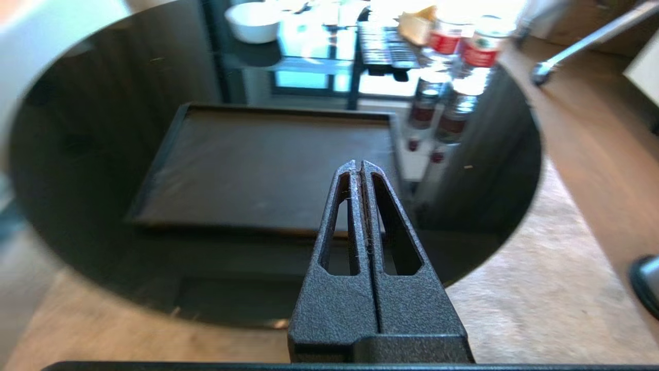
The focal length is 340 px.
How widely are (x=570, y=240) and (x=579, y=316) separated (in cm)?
26.7

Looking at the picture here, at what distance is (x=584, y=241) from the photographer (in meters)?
1.032

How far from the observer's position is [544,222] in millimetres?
1107

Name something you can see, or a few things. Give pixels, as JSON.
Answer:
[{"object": "tray", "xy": [247, 164]}]

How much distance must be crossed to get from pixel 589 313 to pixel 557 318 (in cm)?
14.8

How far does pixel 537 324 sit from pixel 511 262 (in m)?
0.206

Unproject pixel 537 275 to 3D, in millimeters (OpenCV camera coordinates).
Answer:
(597, 237, 963)

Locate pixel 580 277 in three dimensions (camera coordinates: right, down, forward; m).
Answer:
(0.729, 0.245, 0.969)

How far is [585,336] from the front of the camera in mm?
803

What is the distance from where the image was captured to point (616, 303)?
948mm

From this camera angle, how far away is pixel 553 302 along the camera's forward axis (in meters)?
0.883

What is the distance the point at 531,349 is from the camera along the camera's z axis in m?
0.785

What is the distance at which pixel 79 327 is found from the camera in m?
0.606

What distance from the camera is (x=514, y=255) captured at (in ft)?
3.266

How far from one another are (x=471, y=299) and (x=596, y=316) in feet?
1.153
